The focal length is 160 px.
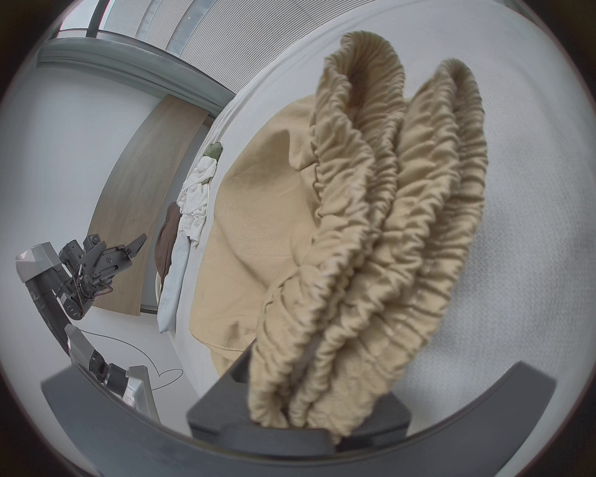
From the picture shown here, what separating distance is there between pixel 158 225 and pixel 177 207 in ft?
1.662

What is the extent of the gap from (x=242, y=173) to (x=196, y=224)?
26.9 centimetres

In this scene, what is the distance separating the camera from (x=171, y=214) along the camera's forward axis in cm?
50.8

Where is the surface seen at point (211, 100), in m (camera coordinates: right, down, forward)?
(-0.645, -1.044, 0.881)

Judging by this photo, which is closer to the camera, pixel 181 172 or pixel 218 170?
pixel 218 170

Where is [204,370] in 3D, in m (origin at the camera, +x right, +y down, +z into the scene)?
(-0.143, 0.202, 0.184)

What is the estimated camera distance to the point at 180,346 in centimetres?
29.0

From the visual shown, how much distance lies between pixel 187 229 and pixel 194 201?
0.073 m

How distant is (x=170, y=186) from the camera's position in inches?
32.37

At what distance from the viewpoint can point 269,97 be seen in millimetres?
288

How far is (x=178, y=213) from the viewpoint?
1.401 feet

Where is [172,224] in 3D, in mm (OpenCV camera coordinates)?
(-413, -49, 449)

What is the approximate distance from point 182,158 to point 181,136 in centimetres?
17.5

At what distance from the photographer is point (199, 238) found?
0.326 metres

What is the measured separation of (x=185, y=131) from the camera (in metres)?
0.873

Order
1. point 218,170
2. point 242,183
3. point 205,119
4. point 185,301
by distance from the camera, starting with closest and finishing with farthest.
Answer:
point 242,183 < point 185,301 < point 218,170 < point 205,119

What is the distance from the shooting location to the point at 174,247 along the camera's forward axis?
0.417m

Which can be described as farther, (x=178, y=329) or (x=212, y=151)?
(x=212, y=151)

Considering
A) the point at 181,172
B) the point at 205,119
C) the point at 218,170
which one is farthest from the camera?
the point at 205,119

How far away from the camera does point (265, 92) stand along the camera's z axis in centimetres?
32.6

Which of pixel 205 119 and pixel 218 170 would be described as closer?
pixel 218 170

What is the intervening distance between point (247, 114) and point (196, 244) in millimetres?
362

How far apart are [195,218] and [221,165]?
0.145m
